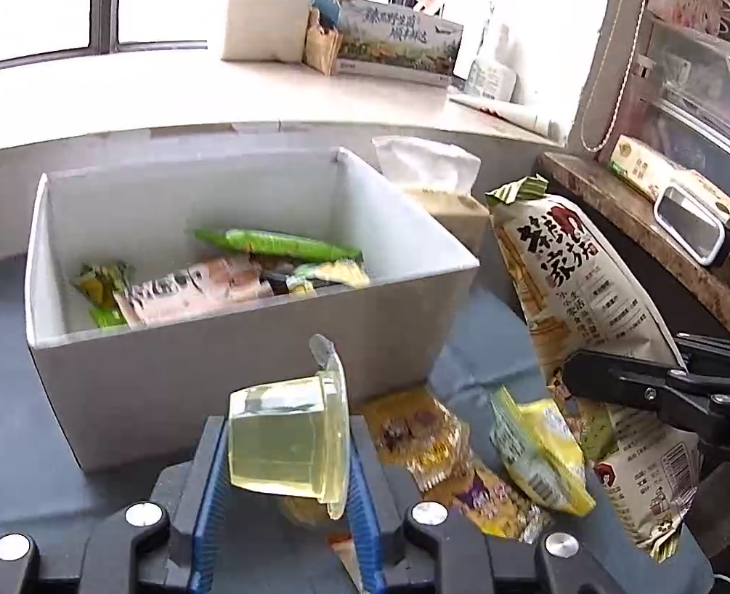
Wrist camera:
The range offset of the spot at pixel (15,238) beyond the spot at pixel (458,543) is 287 millimetres.
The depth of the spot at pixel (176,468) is 93 millimetres.
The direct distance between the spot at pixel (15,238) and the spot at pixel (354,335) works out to 374 millimetres.
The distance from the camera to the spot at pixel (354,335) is 284 millimetres.
